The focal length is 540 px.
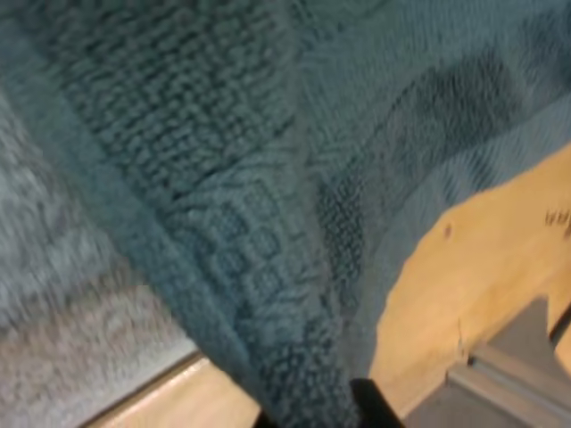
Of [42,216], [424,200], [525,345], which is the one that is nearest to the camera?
[42,216]

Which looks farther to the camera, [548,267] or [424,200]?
[548,267]

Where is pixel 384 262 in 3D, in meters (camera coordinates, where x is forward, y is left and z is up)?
(0.155, -0.025, -0.011)

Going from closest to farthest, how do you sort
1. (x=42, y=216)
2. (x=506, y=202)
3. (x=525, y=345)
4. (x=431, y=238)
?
1. (x=42, y=216)
2. (x=431, y=238)
3. (x=506, y=202)
4. (x=525, y=345)

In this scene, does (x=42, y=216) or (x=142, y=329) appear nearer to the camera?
(x=42, y=216)

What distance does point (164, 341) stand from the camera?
0.170m

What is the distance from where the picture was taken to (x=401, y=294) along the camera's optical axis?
0.242 m

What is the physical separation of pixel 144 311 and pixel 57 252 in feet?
0.109

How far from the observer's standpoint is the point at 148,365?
6.62 inches

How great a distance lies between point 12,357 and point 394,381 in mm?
174

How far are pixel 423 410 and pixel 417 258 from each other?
0.311 feet

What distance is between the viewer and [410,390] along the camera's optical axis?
10.67 inches

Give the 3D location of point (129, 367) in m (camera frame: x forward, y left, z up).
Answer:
(0.164, 0.050, -0.043)

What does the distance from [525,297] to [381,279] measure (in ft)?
0.646

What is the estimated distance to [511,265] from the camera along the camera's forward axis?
0.297 m

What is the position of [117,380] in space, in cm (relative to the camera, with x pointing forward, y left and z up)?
(16.3, 5.4, -4.7)

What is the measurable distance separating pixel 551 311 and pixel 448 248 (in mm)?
137

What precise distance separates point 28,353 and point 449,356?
20.8cm

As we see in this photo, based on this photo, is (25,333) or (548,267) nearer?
(25,333)

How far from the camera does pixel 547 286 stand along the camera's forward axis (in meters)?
0.334

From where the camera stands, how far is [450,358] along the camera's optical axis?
286 millimetres

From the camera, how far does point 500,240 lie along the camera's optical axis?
28.1 cm

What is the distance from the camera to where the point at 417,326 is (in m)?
0.258
